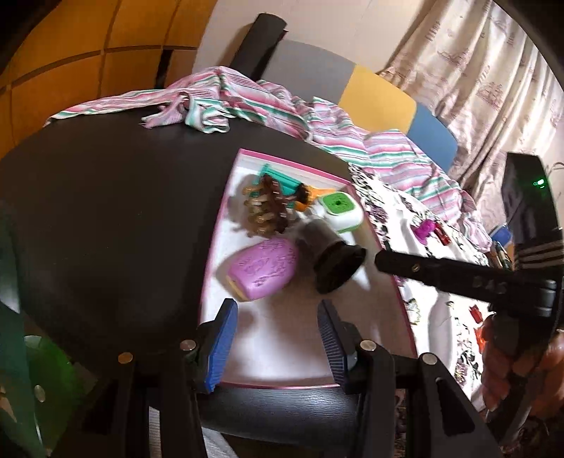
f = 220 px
Quick one: depth of the spot at pixel (x=268, y=341)?
=> 15.5cm.
The spot at pixel (x=405, y=314) and the spot at pixel (x=114, y=132): which is further from the camera?
=> The spot at pixel (x=114, y=132).
What's the distance to the spot at pixel (x=256, y=134) from the camera position?
=> 41.9cm.
From the camera's point of view, which is nearer: the spot at pixel (x=457, y=202) or the spot at pixel (x=295, y=344)?
=> The spot at pixel (x=295, y=344).
Distance from the spot at pixel (x=114, y=132) to the spot at pixel (x=295, y=344)?
=> 44.0cm.
What distance is the spot at pixel (x=261, y=404) from the camera at?
=> 12.3cm.
How far do you reckon the spot at pixel (x=405, y=314) is from the spot at pixel (x=256, y=134)?
=> 42.4cm.
How distant is the spot at pixel (x=268, y=341) from the spot at pixel (x=457, y=202)?
=> 91.7cm.
